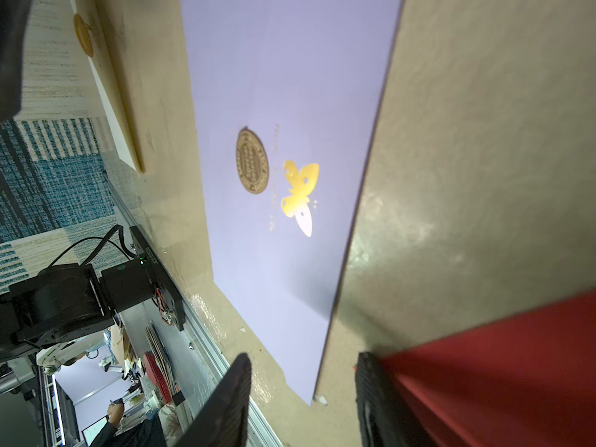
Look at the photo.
The alignment correction needed for the round gold seal near x=252, y=167 in the end effector's frame is twenty-three millimetres to the left and fifty-nine millimetres up.
Aligning the fingers with the purple envelope, as seen in the wrist camera, takes a vertical move of ninety-four millimetres up.
To line up on the gold butterfly, the camera view shows the gripper should go up.
Only counting the approach direction, the gold butterfly is forward of the fingertip plane by twenty-seven millimetres.
Measured left/right from the fingertips, the purple envelope sits five millimetres to the left.
Ignoring sideways offset, the purple envelope is ahead of the fingertips along the tool axis by thirty-one millimetres.
